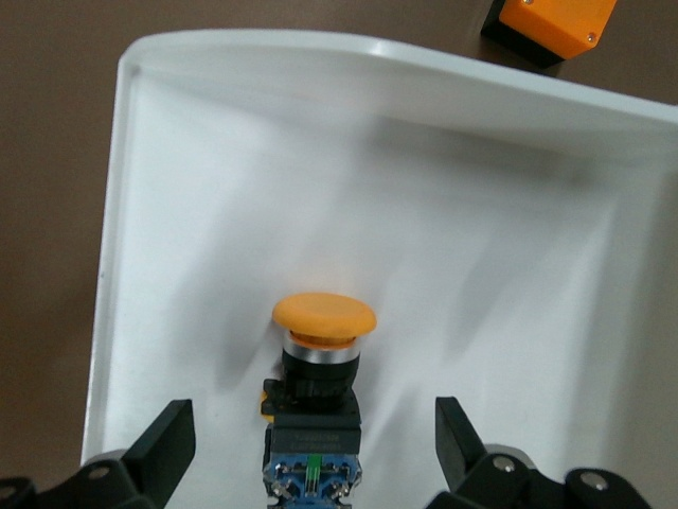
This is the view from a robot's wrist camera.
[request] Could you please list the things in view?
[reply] Push button switch, white tray, gripper fingers, orange and black object, brown surface
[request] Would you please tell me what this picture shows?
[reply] A push button switch with an orange mushroom-shaped cap is in a white tray, with black gripper fingers on either side at the bottom of the view.
[request] Range to the button at [318, 397]? (in inches) Just the number.
[reply] 6.2
[request] Between the button at [318, 397] and pixel [488, 281], how far is it? (in inches) Just the number.
[reply] 3.5
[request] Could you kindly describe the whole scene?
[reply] A white tray rests on a brown surface, and a push button switch with an orange cap, a black body and a translucent blue section is in it. Two black gripper fingers reach in from the bottom corners. Part of an orange and black object is visible outside the tray at the top right.
[request] Which is closer to the camera if you compare pixel [209, 299] and pixel [366, 42]?
[reply] pixel [366, 42]
